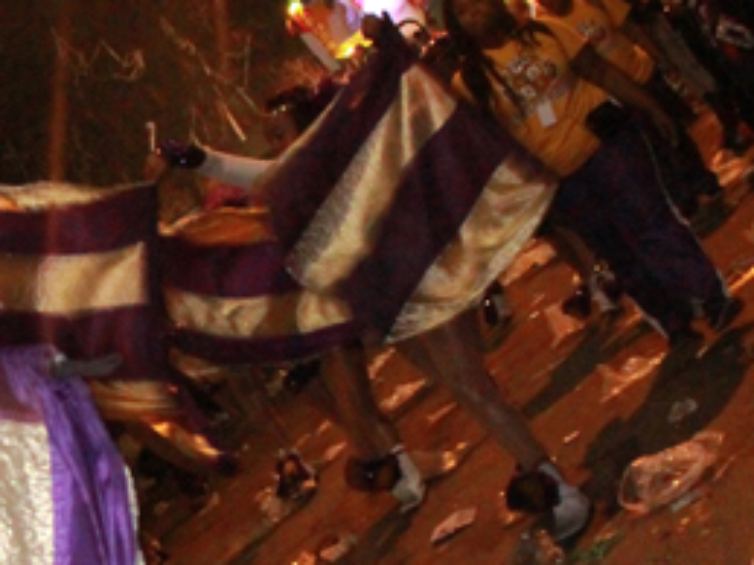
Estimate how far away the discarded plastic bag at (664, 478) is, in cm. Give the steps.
Edge pixels: (618, 496), (722, 455)
Physical size ≈ 38.0 cm
Size in the image = √((722 - 618)² + (496 - 455)²) = 112 px
Focal length ≈ 1660 px
Depth = focal length × physical size / size in the image = 1660 × 38.0 / 112 = 563.2 cm
